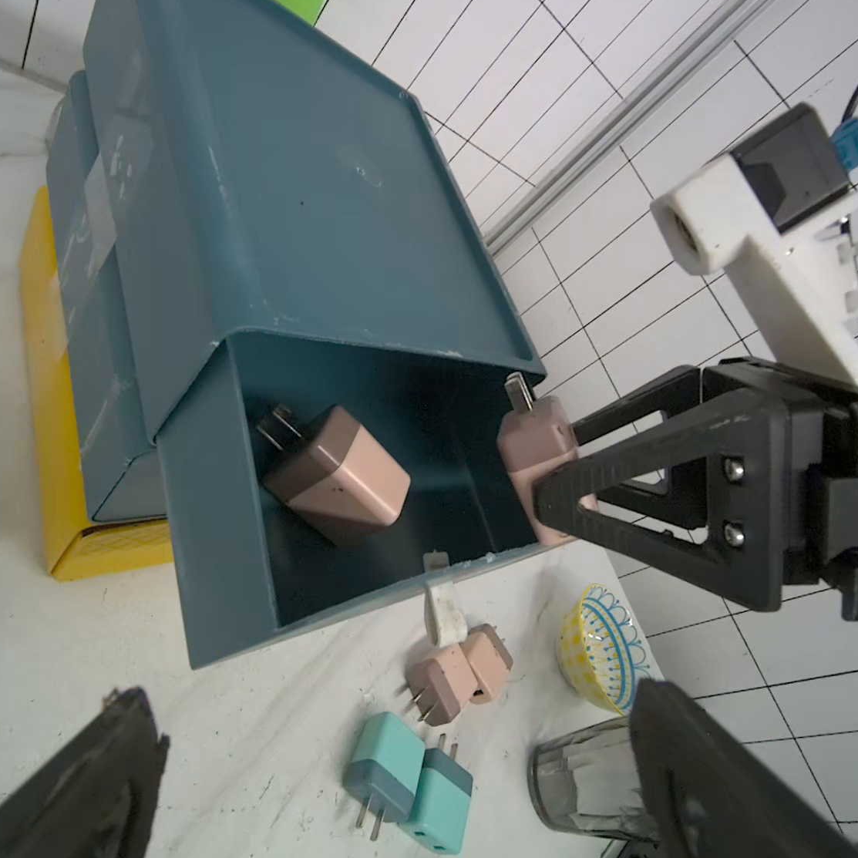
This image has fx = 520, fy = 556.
measured fingertip distance to the teal plug at (434, 825) = 31 centimeters
